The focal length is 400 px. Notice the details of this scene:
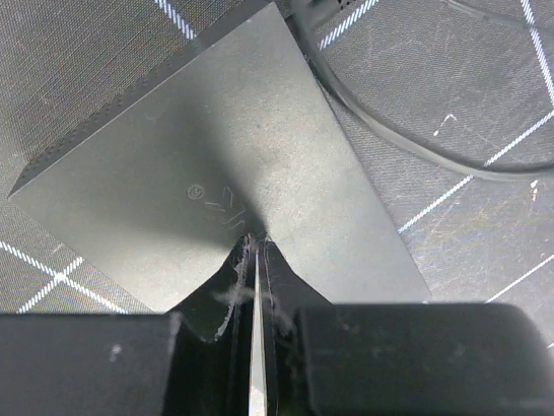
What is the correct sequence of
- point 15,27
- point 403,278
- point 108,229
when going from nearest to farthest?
point 15,27 → point 108,229 → point 403,278

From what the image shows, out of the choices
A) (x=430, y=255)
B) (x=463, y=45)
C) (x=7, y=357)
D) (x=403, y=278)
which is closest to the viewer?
(x=7, y=357)

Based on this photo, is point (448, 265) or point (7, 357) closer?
point (7, 357)

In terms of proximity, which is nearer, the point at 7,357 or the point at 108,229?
the point at 7,357

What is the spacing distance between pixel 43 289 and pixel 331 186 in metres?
0.13

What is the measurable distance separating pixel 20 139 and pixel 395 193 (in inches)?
6.17

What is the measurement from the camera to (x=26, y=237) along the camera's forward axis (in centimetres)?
15.2

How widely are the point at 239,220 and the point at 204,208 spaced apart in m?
0.01

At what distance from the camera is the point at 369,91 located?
160mm

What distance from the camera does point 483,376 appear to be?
3.1cm

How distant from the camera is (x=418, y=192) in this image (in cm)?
19.6

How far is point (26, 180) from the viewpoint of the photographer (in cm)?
12.6

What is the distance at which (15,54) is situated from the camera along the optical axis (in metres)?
0.12

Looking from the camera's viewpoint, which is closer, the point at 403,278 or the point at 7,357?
the point at 7,357

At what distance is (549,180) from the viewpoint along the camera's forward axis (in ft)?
0.71

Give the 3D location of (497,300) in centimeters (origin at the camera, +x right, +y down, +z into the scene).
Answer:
(14.4, 6.1, 26.4)

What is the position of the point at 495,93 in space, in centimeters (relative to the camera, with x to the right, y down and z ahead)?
(9.7, -5.1, 17.8)

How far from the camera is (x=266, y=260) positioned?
11.9 centimetres

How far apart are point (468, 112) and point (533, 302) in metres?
0.17

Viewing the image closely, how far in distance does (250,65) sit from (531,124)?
14.9 centimetres

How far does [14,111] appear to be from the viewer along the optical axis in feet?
0.42

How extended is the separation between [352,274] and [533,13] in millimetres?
131

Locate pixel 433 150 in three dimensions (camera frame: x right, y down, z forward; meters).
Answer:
(0.072, -0.027, 0.185)
